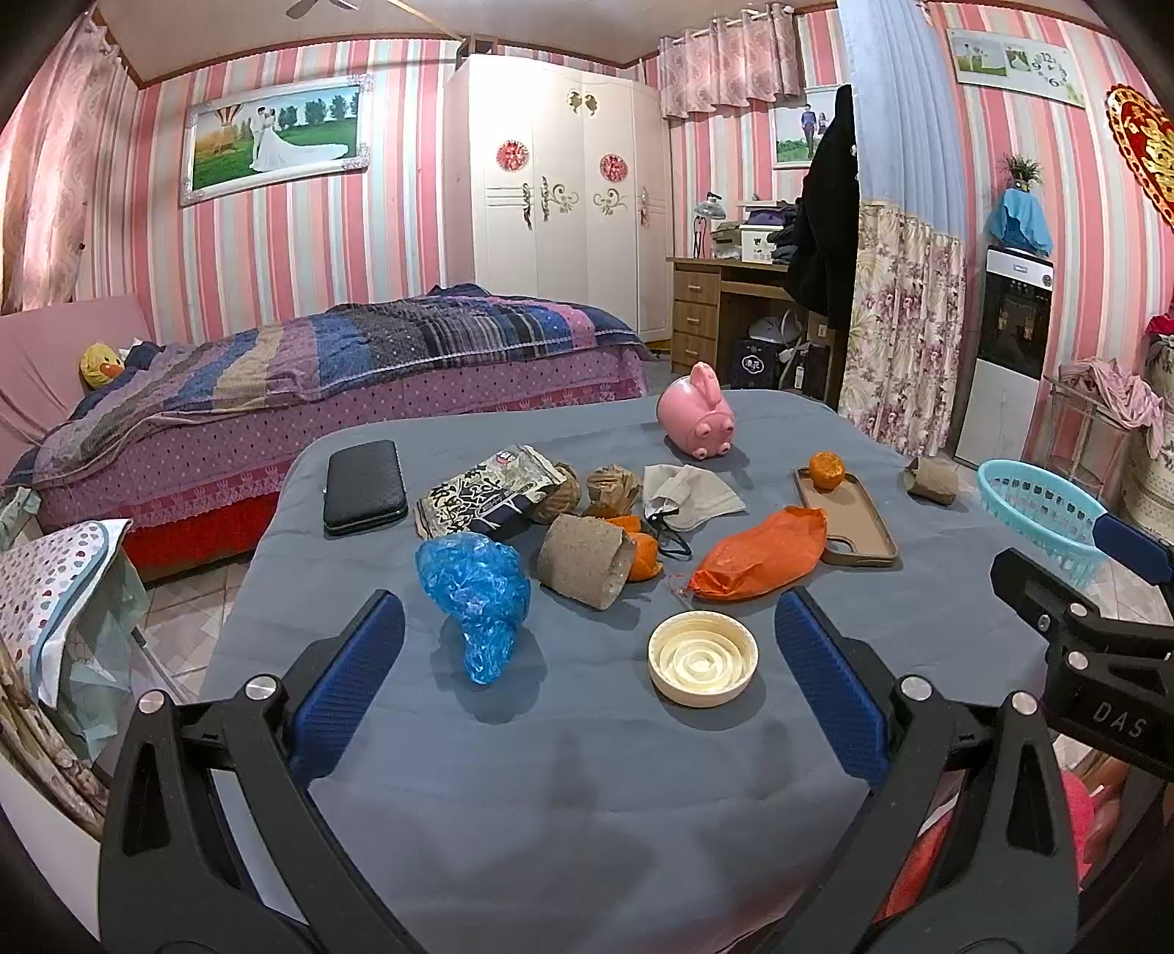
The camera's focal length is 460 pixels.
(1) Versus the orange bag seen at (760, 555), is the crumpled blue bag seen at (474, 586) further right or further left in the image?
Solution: left
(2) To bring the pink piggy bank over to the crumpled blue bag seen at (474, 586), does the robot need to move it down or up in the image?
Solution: down
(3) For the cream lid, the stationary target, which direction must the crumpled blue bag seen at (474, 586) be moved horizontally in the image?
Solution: right
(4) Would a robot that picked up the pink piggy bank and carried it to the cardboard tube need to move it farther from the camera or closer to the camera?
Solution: closer
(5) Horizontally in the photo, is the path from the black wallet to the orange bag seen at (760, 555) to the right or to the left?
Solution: right
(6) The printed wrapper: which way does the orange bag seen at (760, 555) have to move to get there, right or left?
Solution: left
